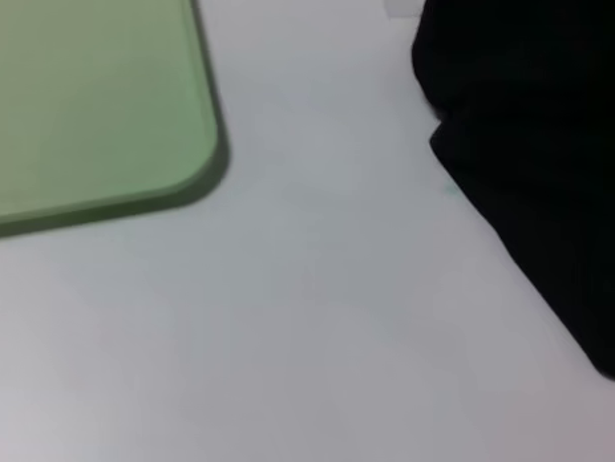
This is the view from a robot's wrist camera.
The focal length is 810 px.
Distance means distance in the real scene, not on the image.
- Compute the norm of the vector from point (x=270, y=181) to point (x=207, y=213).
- Estimated: 3.6 cm.
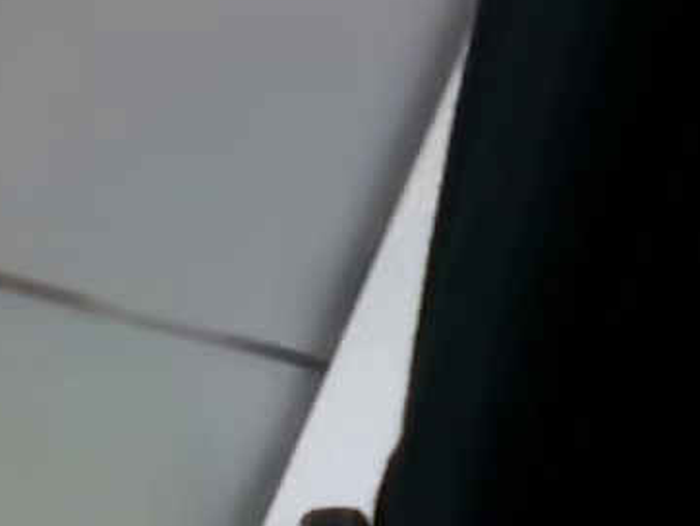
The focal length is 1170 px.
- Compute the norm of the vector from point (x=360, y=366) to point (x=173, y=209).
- Estimated: 9.8 cm.
